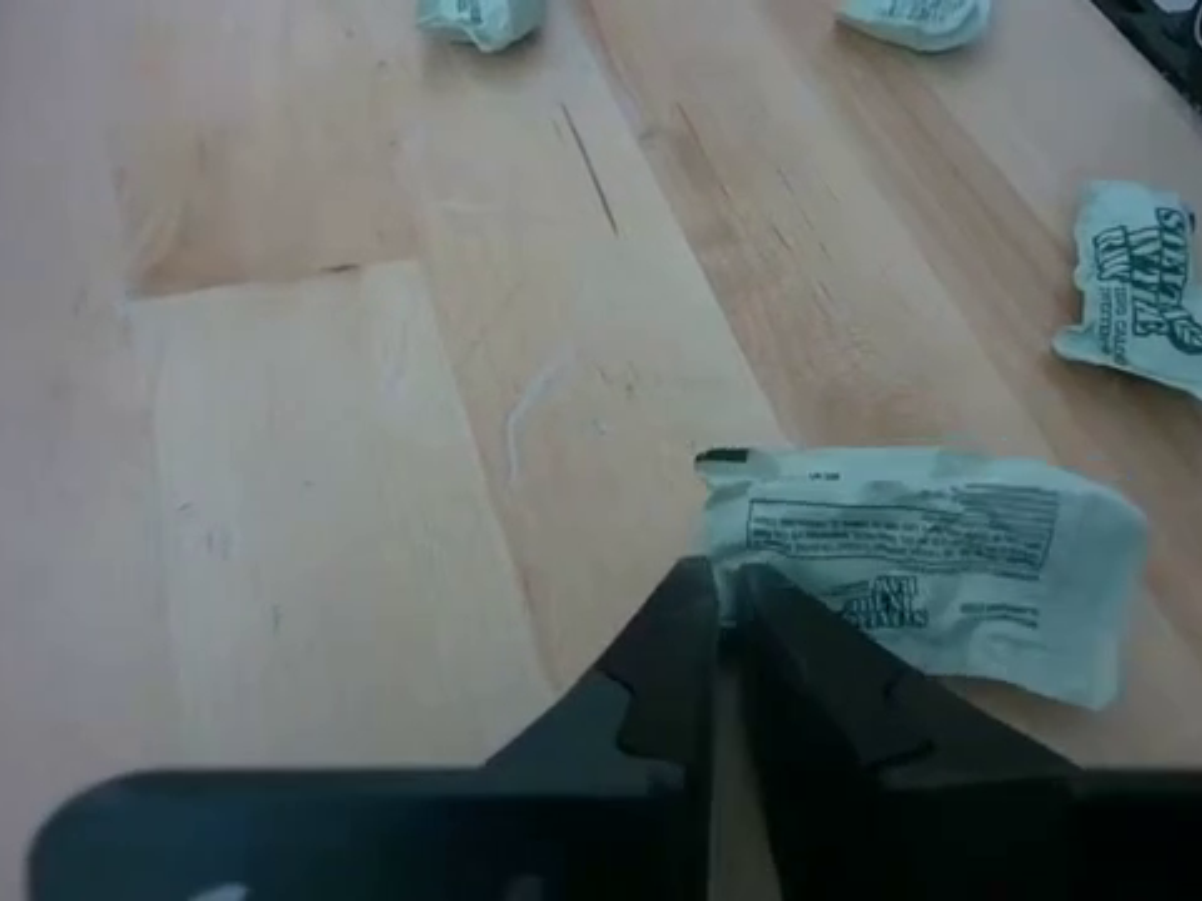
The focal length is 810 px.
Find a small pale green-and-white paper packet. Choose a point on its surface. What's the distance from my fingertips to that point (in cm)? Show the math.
Where the fingertips would meet: pixel (728, 599), depth ≈ 11.0 cm
Small pale green-and-white paper packet: pixel (972, 551), depth ≈ 10.4 cm
Ahead = object depth - fingertip depth = 10.4 - 11.0 = -0.6 cm
Right of the fingertips ≈ 3.1 cm
Down from the fingertips ≈ -0.7 cm
Straight-line distance = sqrt(ahead^2 + right^2 + down^2) = sqrt((-0.6)^2 + 3.1^2 + (-0.7)^2) = 3.2 cm
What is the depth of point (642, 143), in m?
0.15
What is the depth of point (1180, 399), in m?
0.14
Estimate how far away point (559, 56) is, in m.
0.16
